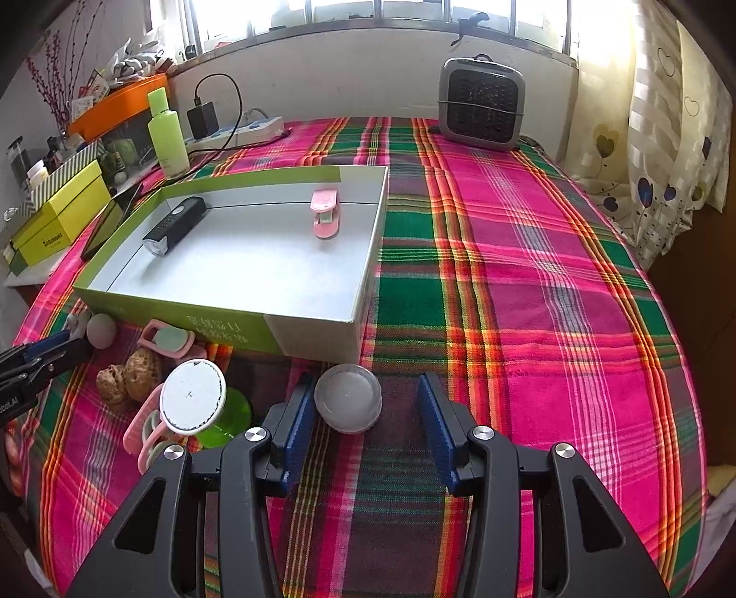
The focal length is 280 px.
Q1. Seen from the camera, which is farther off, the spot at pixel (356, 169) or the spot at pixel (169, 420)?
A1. the spot at pixel (356, 169)

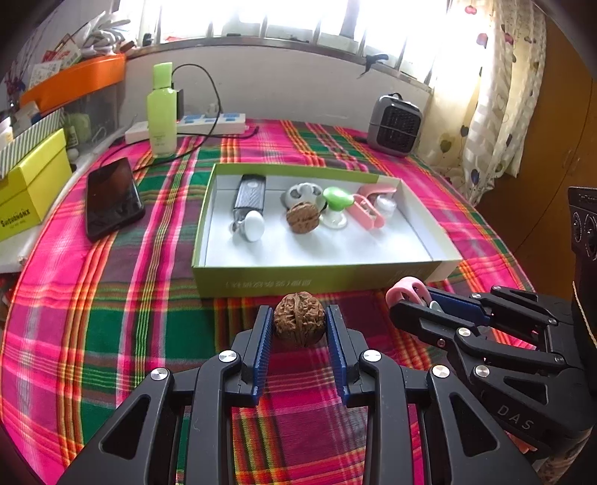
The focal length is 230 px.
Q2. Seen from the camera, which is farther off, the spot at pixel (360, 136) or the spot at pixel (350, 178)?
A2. the spot at pixel (360, 136)

